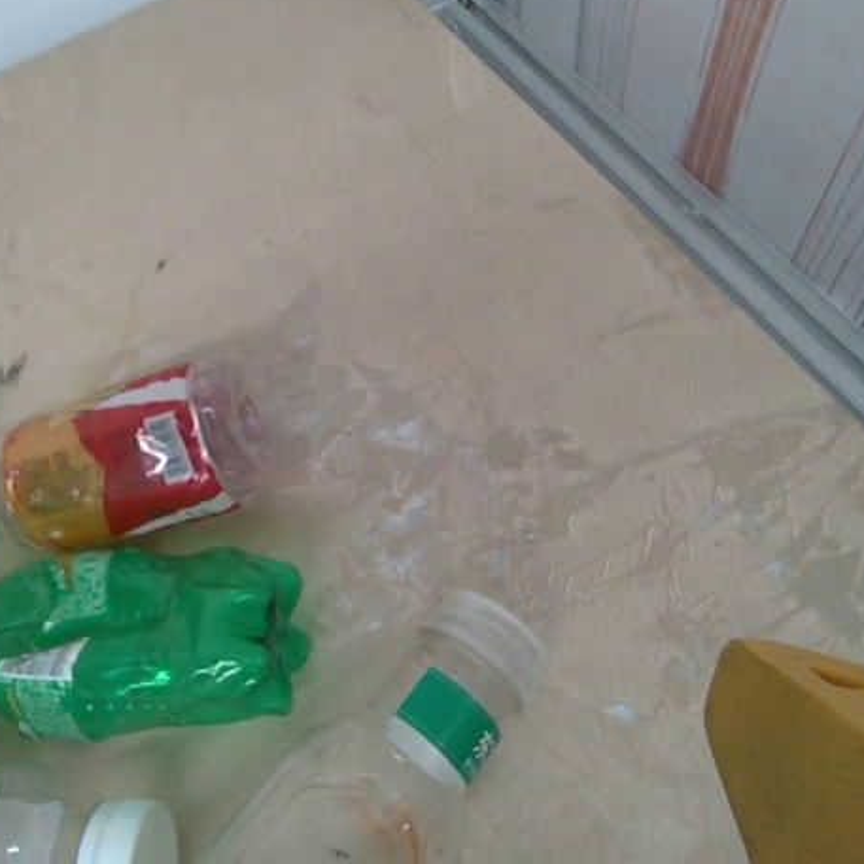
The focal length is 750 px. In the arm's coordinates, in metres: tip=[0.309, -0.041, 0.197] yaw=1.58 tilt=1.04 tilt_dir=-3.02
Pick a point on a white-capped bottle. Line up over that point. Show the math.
White-capped bottle: at (371, 789)
Where the gripper would land: (435, 786)
Offset right in the picture ≈ -0.017 m
Offset up in the picture ≈ -0.001 m
Picture right, in the arm's axes = (cos(yaw), sin(yaw)) = (cos(1.58), sin(1.58)) = (-0.009, 1.000)
Picture up, in the arm's axes = (-sin(yaw), cos(yaw)) = (-1.000, -0.009)
Move = offset right × picture right + offset up × picture up = -0.017 × (-0.009, 1.000) + (-0.001) × (-1.000, -0.009) = (0.001, -0.017) m
Target = tip + move = (0.309, -0.041) + (0.001, -0.017) = (0.310, -0.058) m
Distance to move = √(0.001² + (-0.017)²) = 0.017 m
Lined up to begin with (within 0.02 m)? 0.017 < 0.02, so yes
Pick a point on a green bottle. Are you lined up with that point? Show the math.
Green bottle: at (91, 645)
Where the gripper would land: (435, 786)
Offset right in the picture ≈ -0.113 m
Offset up in the picture ≈ 0.044 m
Picture right, in the arm's axes = (cos(yaw), sin(yaw)) = (cos(1.58), sin(1.58)) = (-0.009, 1.000)
Picture up, in the arm's axes = (-sin(yaw), cos(yaw)) = (-1.000, -0.009)
Move = offset right × picture right + offset up × picture up = -0.113 × (-0.009, 1.000) + 0.044 × (-1.000, -0.009) = (-0.043, -0.113) m
Target = tip + move = (0.309, -0.041) + (-0.043, -0.113) = (0.266, -0.154) m
Distance to move = √((-0.043)² + (-0.113)²) = 0.121 m
Lined up (within 0.02 m)? 0.121 ≥ 0.02, so no
